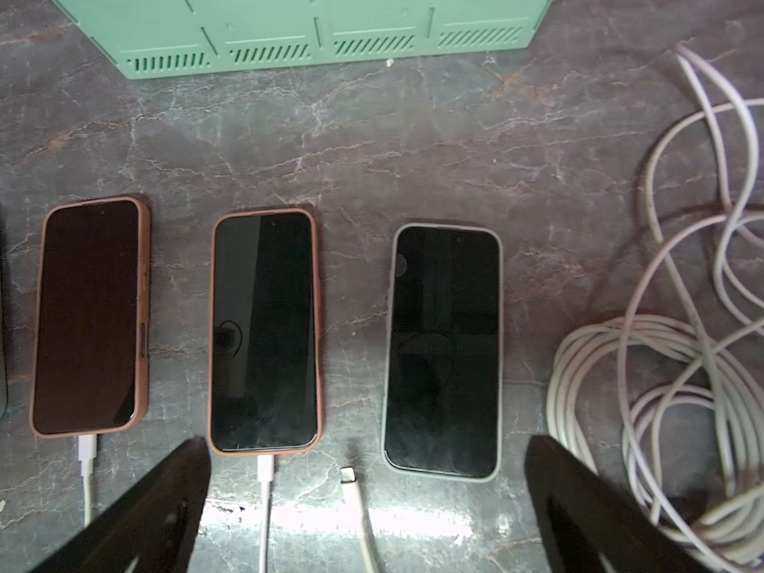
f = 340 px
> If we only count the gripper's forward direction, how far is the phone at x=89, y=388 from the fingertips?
4.0 inches
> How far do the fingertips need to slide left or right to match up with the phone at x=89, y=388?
7.2 inches left
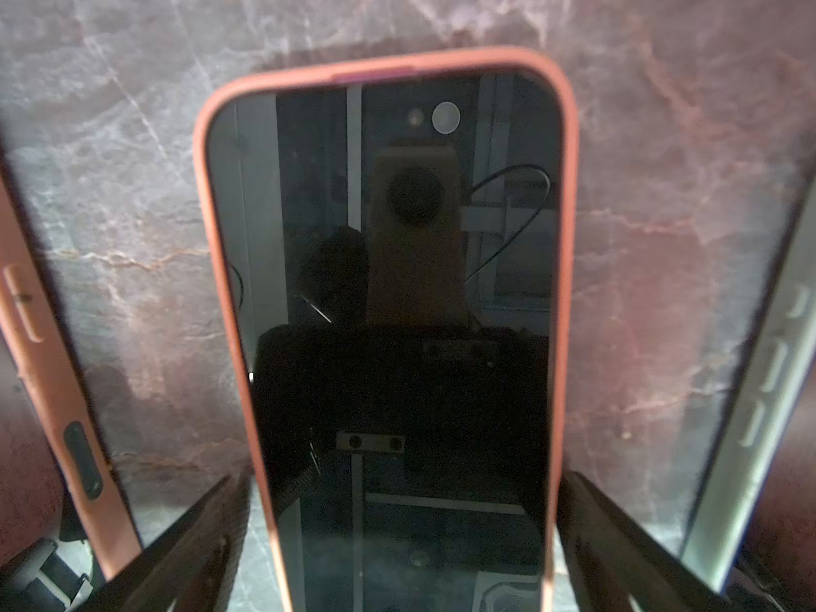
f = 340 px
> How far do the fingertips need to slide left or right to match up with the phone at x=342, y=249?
0.5 inches left
